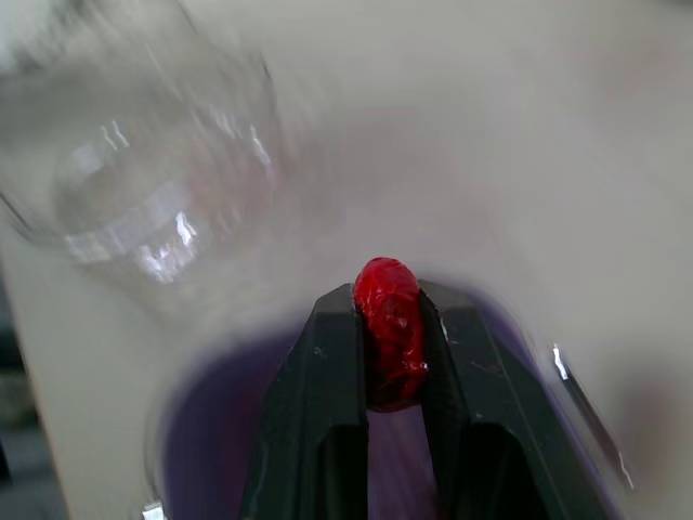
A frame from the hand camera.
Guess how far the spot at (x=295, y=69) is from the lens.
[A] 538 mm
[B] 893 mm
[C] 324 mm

C

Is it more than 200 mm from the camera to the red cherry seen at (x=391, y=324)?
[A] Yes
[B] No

B

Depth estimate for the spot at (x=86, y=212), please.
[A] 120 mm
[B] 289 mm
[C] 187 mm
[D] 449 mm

B

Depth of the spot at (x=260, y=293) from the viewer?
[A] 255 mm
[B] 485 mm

A

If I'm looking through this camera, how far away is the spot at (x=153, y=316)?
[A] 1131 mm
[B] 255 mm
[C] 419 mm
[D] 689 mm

B

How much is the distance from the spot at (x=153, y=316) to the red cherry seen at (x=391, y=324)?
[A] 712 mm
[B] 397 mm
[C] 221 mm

C

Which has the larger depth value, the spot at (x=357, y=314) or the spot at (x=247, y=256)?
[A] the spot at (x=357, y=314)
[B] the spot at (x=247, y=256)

B

